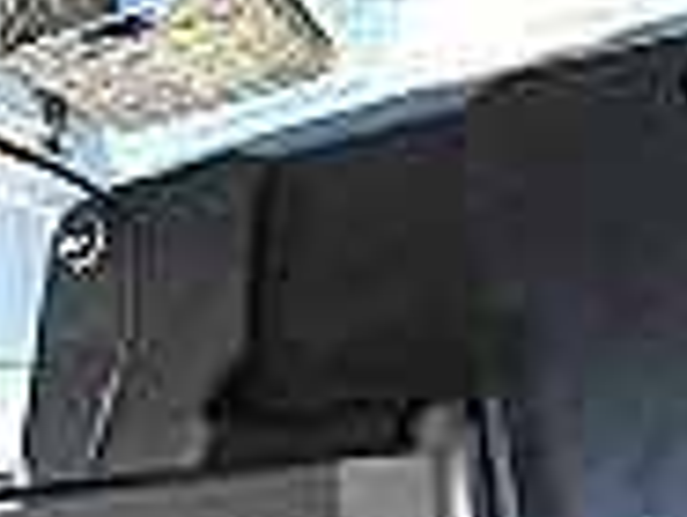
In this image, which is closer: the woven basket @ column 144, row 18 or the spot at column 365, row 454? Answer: Between the woven basket @ column 144, row 18 and the spot at column 365, row 454, the one more in the foreground is the spot at column 365, row 454.
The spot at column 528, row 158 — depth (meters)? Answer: In camera coordinates, the spot at column 528, row 158 has a depth of 0.456 m.
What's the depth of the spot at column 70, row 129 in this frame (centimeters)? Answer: The estimated depth of the spot at column 70, row 129 from the camera is 82.8 cm.
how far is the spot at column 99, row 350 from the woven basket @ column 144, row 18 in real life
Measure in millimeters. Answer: The straight-line distance between the woven basket @ column 144, row 18 and the spot at column 99, row 350 is 321 mm.
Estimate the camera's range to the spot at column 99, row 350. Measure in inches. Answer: In this image, the depth of the spot at column 99, row 350 is roughly 22.1 in.
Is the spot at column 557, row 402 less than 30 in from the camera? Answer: Yes
